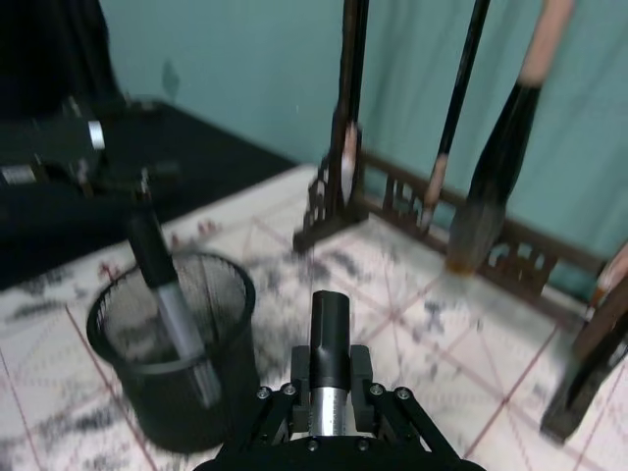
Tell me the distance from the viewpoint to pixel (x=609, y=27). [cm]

about 27.5 centimeters

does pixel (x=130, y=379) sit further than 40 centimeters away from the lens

no

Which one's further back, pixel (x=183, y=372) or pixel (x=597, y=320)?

pixel (x=597, y=320)

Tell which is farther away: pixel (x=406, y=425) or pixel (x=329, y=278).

pixel (x=329, y=278)

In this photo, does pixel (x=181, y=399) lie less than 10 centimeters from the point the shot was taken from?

no

